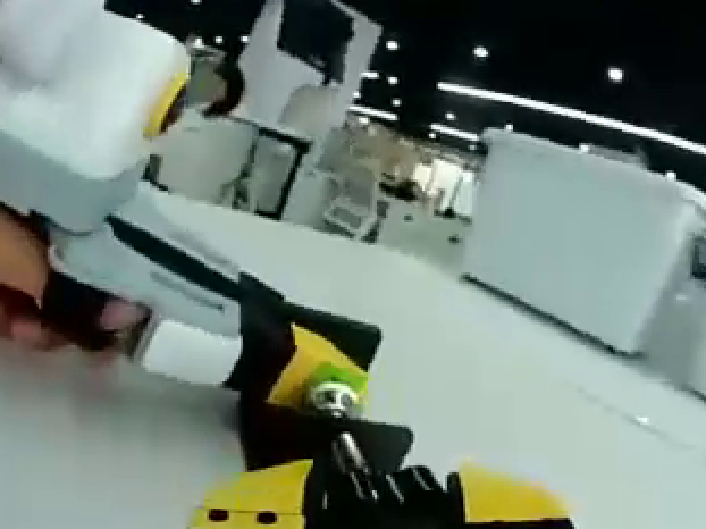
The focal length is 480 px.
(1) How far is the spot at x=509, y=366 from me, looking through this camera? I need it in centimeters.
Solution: 40.5 cm
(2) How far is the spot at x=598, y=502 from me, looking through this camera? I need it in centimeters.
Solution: 20.4 cm
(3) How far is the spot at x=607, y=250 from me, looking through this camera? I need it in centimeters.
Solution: 65.8 cm
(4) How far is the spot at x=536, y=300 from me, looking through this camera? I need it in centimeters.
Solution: 75.9 cm
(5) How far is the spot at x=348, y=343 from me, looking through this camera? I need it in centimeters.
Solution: 19.3 cm
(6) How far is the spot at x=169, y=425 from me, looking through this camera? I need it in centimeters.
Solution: 16.2 cm
